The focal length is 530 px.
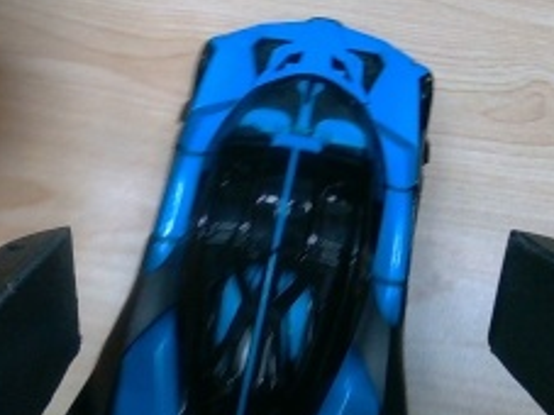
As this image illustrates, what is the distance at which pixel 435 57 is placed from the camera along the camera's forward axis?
0.611 feet

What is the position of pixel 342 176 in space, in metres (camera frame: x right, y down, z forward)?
(0.016, -0.007, 0.131)

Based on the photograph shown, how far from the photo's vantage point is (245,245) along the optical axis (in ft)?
0.39

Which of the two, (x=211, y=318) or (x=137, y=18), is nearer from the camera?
(x=211, y=318)

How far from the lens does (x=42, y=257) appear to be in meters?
0.08

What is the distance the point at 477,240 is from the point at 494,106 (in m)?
0.05

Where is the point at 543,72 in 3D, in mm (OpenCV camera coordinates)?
(87, -44, 184)

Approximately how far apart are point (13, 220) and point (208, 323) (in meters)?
0.08

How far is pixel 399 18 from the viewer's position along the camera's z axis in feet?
0.64

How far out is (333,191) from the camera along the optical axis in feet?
0.42

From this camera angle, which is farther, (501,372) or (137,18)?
(137,18)

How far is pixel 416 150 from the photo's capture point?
14.1cm

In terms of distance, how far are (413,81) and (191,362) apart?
0.324 feet

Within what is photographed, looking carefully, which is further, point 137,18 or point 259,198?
point 137,18

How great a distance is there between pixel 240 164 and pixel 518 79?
106 mm

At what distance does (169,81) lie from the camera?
7.02 inches

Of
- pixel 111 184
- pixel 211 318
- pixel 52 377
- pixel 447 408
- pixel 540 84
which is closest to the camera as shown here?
pixel 52 377

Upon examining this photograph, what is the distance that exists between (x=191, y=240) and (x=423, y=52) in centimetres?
11.2

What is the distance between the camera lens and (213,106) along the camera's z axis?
0.14m

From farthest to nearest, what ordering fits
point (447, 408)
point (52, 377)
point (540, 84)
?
point (540, 84), point (447, 408), point (52, 377)

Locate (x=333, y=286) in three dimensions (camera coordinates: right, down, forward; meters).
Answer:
(0.012, 0.017, 0.117)

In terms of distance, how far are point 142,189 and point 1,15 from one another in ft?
0.31

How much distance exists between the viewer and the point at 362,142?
5.40 inches
